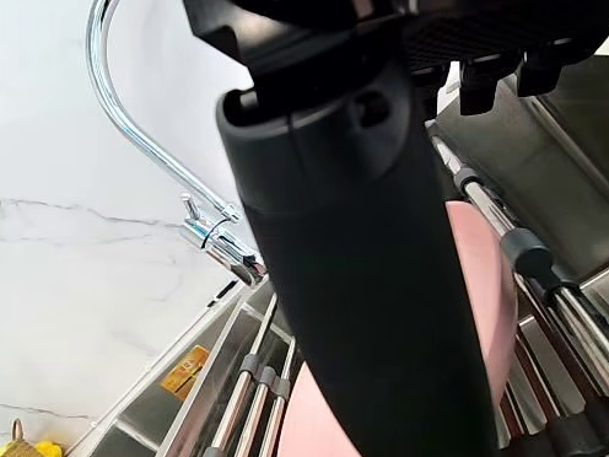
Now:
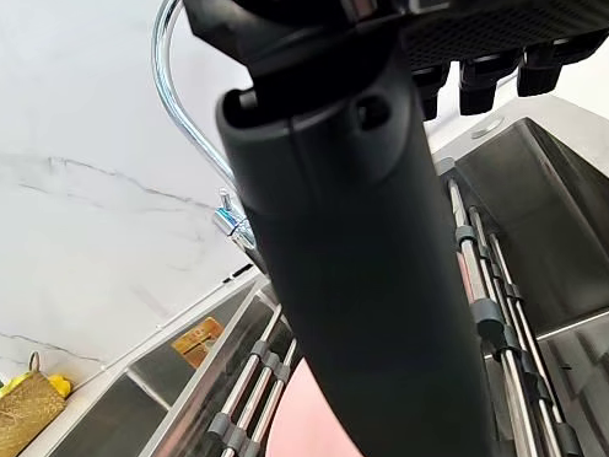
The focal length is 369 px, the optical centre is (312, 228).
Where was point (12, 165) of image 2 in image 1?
out of view
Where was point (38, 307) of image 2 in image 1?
[12, 369]
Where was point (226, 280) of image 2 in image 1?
[211, 303]
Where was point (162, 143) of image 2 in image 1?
[119, 164]
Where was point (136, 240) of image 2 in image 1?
[108, 275]
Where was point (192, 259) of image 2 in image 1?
[172, 286]
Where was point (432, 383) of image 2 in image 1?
on the gripper
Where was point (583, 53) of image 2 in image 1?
on the gripper
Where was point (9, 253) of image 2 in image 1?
out of view
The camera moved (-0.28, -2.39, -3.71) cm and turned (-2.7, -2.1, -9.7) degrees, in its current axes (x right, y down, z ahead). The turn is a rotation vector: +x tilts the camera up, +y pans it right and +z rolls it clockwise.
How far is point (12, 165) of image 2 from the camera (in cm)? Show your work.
In image 1: out of view, so can't triangulate
Depth by eye ≈ 53.2 cm
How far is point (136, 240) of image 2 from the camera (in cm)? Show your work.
In image 1: (108, 275)
Lens distortion: small
Without the rotation = (108, 275) rotated by (2.7, 2.1, 9.7) degrees = (122, 224)
Disparity in y = 224 − 240 = -16 px
Pixels from centre = 224 − 228 = -4 px
Depth = (focal length × move down − pixels from centre × move ahead) ÷ disparity = (369 × (-2.39) − (-4) × (-3.71)) ÷ (-16) = (-881.91 − 14.84) ÷ (-16) = -896.75 ÷ (-16) = 56.0 cm
